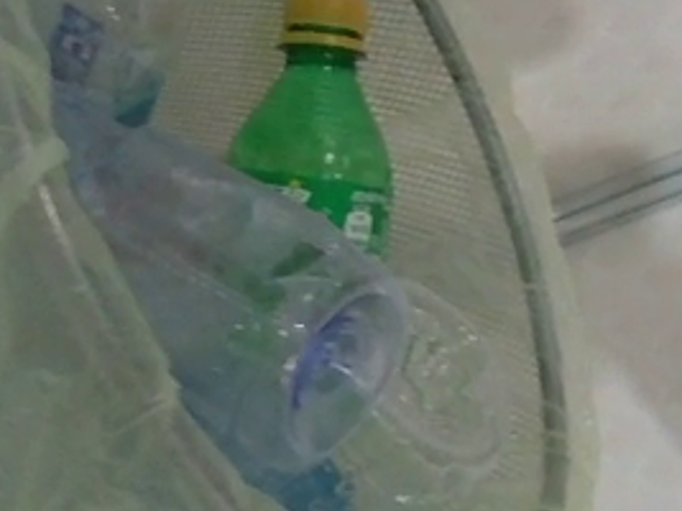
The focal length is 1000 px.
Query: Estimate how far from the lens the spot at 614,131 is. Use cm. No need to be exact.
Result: From the viewpoint of this photo, the spot at 614,131 is 84 cm away.
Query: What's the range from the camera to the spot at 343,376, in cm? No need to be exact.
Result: The spot at 343,376 is at a depth of 20 cm.
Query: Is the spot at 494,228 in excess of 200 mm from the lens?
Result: yes
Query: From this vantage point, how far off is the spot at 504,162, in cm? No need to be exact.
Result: From the viewpoint of this photo, the spot at 504,162 is 39 cm away.
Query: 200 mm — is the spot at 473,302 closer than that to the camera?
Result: no
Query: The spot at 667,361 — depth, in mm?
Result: The distance between the lens and the spot at 667,361 is 854 mm.
